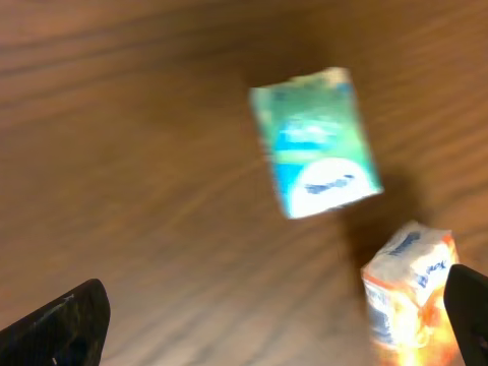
The packet located at (304,107) is the target. How far do I shift sideways and vertically to align?
A. 1.9 cm right, 3.4 cm up
B. 1.9 cm right, 3.4 cm down
Answer: A
how far do I still have to push forward to be even with the packet located at (304,107)
A. 10.5 cm
B. 40.3 cm
C. 20.6 cm
D. 78.8 cm
Answer: A
The snack bag located at (406,272) - right of the hand or not?
A. Yes
B. No
Answer: A
